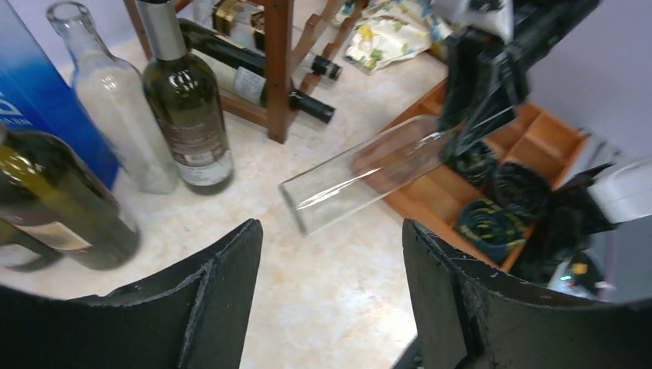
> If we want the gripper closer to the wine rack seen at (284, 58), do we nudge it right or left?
Left
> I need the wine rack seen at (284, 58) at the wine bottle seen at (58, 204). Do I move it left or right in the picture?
Left
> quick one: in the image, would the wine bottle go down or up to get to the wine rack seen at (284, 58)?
Up
